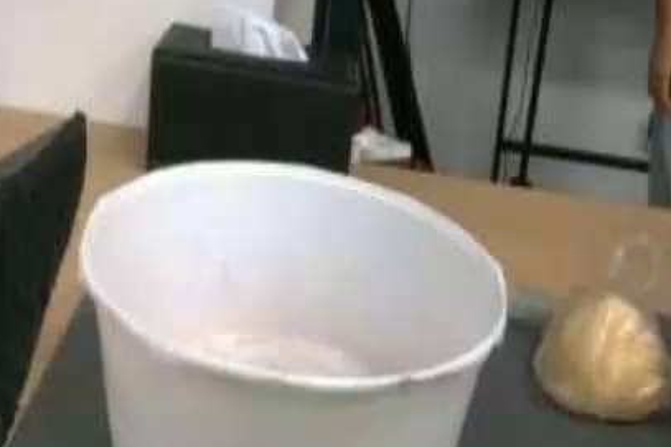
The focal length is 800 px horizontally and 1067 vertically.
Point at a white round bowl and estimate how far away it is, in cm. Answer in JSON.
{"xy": [300, 322], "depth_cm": 53.7}
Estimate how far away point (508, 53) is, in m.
2.87
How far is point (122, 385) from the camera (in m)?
0.38
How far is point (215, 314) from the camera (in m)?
0.52
